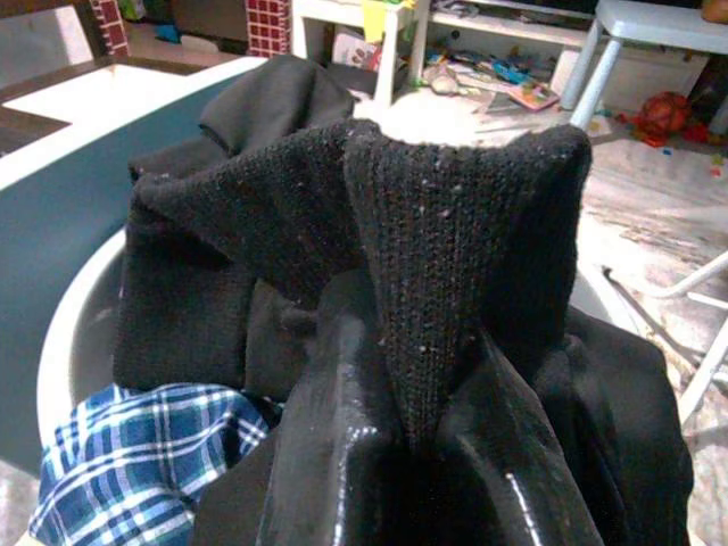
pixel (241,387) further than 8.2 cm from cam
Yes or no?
yes

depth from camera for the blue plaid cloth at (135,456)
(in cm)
The depth is 15.4 cm.

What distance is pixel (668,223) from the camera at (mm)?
It's 1356 mm away.

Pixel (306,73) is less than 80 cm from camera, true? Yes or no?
yes

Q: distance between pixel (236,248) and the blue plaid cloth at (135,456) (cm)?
roughly 9.1 cm

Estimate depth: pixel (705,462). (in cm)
It's roughly 82.3 cm from the lens.

